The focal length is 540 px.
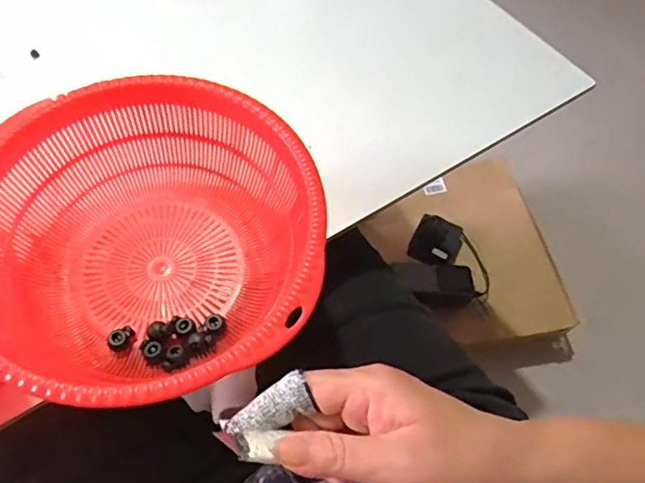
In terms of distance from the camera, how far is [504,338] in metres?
0.85

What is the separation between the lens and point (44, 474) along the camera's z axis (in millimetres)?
371

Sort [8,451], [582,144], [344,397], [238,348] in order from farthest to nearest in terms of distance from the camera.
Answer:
[582,144], [8,451], [238,348], [344,397]

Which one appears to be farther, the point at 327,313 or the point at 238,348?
the point at 327,313

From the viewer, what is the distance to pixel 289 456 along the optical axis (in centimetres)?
24.1

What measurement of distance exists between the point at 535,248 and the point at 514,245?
34mm

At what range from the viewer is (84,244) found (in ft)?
1.33

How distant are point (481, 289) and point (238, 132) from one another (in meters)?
0.61

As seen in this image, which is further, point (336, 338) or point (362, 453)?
point (336, 338)

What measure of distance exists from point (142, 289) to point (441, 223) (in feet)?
2.11

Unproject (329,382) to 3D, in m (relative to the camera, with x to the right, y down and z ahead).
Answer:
(0.003, 0.069, 0.263)

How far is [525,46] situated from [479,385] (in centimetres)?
35.1

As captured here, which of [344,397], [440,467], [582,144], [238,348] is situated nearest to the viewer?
[440,467]

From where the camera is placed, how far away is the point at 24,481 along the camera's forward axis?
1.227 feet

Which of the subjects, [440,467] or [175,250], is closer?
[440,467]

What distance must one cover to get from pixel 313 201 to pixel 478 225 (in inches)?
26.87

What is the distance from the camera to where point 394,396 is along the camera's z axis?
24.9cm

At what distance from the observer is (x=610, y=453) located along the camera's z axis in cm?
26.5

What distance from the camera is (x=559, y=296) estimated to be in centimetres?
91.5

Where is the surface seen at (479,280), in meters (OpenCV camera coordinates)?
(0.258, 0.066, 0.907)

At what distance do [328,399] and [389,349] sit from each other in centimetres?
19.8

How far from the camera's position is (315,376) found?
267 millimetres

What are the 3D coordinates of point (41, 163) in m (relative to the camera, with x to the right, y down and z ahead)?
(-0.217, -0.060, 0.400)
